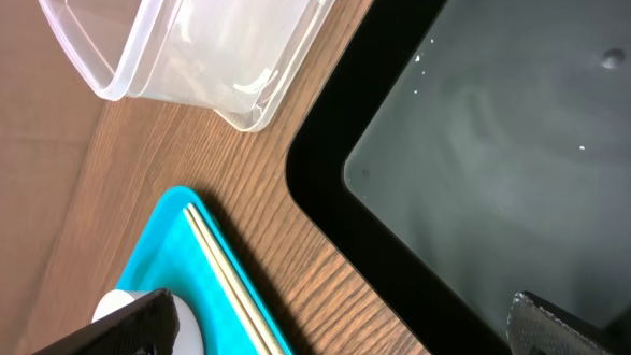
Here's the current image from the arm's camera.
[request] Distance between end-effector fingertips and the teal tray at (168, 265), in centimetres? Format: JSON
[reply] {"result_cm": 29.4}
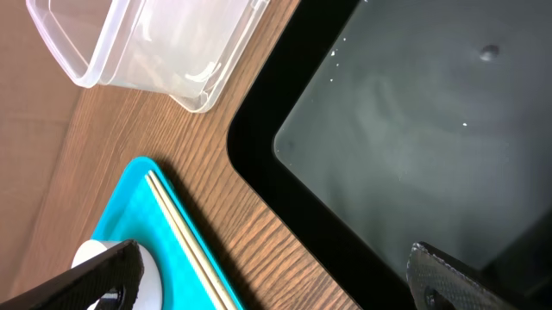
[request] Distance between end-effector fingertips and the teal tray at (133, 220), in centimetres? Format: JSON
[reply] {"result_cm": 29.3}
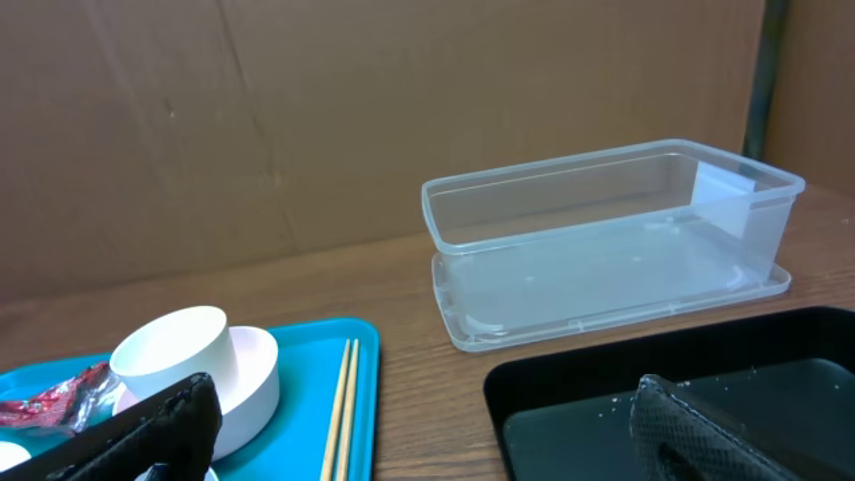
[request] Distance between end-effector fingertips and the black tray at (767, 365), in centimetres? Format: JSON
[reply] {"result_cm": 34.8}
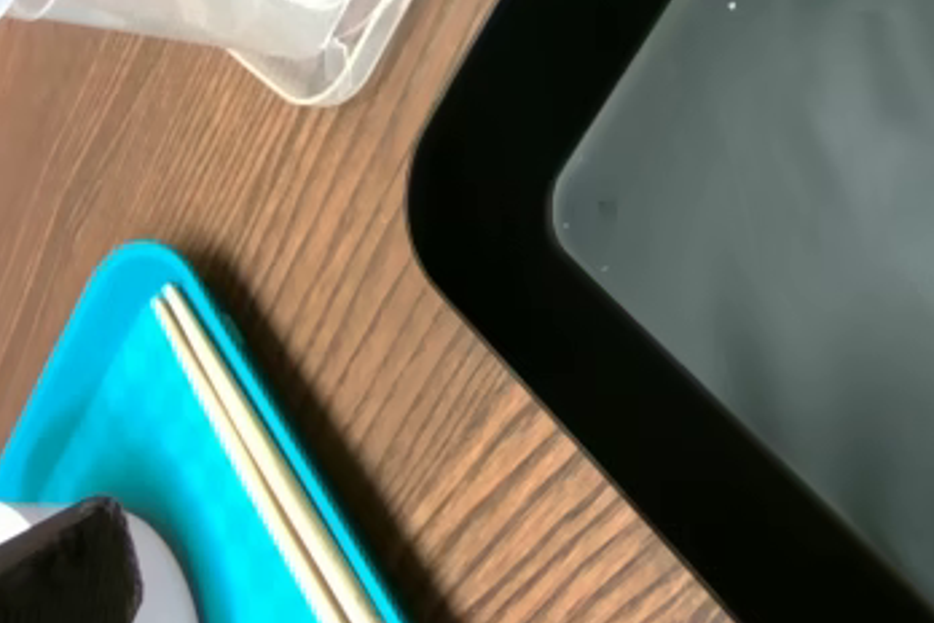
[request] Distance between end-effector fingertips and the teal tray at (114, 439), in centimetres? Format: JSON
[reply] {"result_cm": 29.4}
